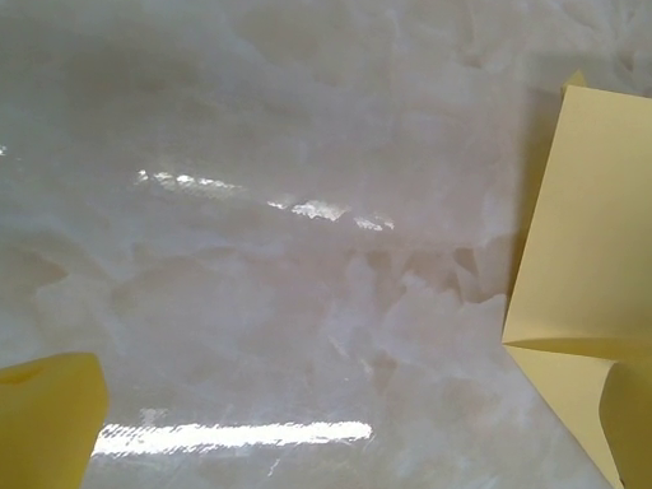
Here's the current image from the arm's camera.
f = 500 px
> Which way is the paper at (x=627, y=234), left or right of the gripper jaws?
right
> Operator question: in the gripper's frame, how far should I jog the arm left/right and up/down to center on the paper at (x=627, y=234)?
right by 3.9 in / down by 0.8 in
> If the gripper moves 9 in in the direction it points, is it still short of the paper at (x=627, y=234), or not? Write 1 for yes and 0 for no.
0
